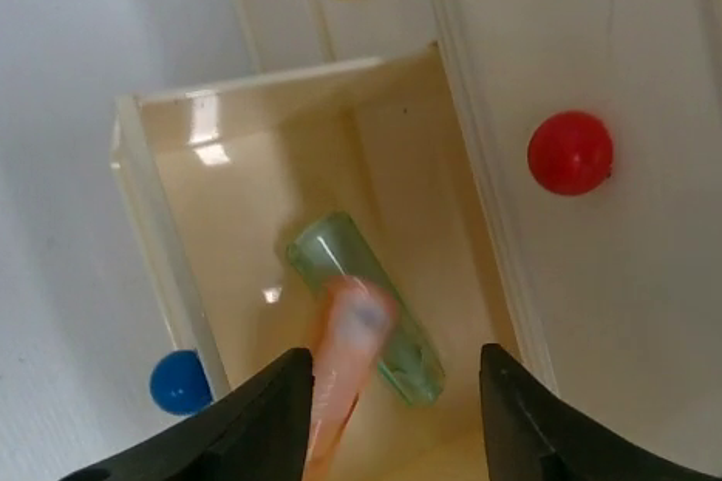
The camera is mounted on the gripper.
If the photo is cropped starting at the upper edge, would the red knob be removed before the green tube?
Yes.
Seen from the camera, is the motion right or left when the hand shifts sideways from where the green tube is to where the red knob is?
Right.
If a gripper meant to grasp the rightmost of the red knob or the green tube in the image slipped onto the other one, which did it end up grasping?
The green tube.
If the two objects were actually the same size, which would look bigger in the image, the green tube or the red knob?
The red knob.
